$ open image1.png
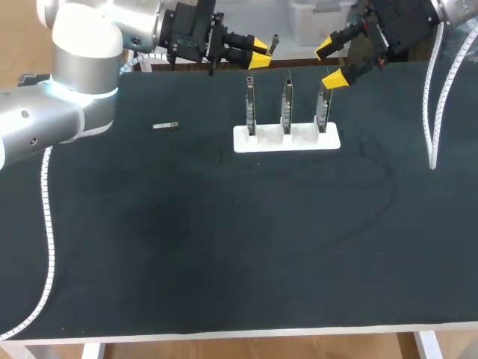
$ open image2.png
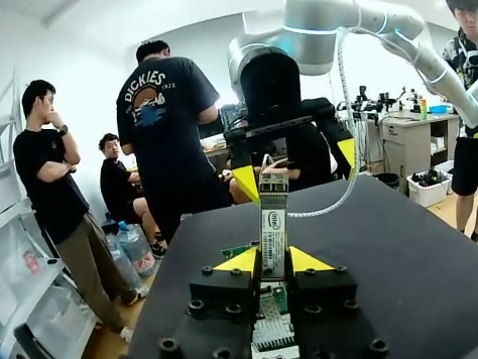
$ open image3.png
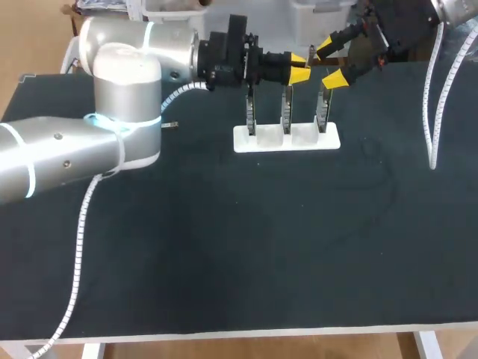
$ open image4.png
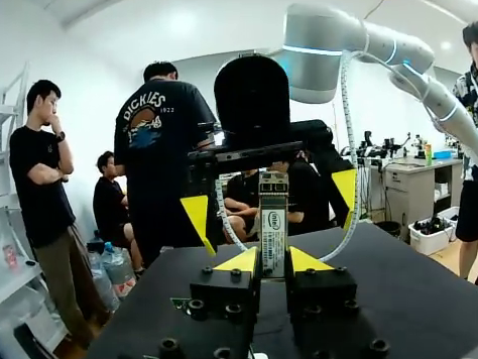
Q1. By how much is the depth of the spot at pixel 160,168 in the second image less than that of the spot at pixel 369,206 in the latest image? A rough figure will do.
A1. 117 centimetres.

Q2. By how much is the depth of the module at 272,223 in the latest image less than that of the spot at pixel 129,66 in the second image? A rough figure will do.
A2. 251 centimetres.

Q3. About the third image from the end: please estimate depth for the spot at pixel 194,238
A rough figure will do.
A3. 58 centimetres.

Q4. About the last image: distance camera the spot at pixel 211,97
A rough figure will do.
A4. 278 centimetres.

